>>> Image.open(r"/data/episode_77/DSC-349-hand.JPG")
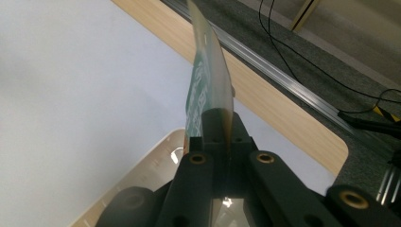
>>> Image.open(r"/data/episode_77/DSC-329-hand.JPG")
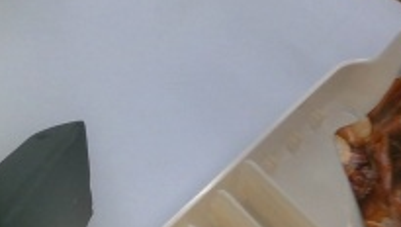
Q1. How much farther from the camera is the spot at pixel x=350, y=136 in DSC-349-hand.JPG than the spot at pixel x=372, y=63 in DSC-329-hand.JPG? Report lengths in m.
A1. 0.864 m

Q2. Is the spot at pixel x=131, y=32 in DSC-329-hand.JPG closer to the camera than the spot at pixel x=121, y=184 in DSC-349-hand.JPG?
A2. No

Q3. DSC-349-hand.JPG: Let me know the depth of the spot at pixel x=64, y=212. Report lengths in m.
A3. About 0.275 m

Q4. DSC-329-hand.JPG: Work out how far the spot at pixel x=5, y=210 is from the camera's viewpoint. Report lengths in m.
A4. About 0.066 m

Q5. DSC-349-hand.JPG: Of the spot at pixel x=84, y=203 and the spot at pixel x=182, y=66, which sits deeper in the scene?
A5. The spot at pixel x=182, y=66

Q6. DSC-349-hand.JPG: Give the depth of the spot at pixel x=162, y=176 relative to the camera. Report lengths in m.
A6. About 0.299 m

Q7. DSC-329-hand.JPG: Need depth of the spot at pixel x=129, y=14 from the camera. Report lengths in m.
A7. About 0.352 m

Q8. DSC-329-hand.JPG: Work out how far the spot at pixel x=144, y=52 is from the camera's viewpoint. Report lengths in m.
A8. About 0.335 m

